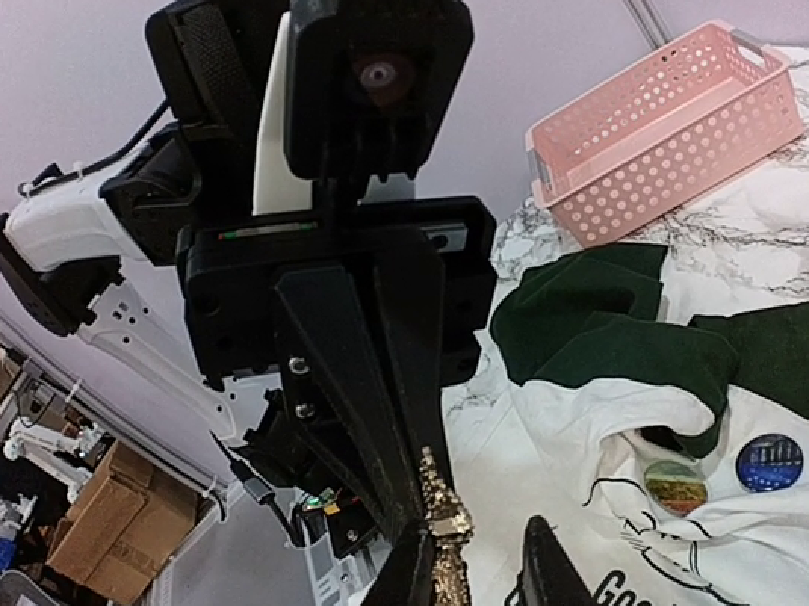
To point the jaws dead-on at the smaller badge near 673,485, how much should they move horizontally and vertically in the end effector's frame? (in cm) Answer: right by 12.5 and down by 14.9
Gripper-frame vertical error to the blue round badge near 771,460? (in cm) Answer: down by 12.9
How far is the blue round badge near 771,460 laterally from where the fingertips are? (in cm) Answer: right by 18.6
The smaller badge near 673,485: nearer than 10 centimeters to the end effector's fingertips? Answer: nope
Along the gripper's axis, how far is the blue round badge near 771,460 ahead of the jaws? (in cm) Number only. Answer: 13.0
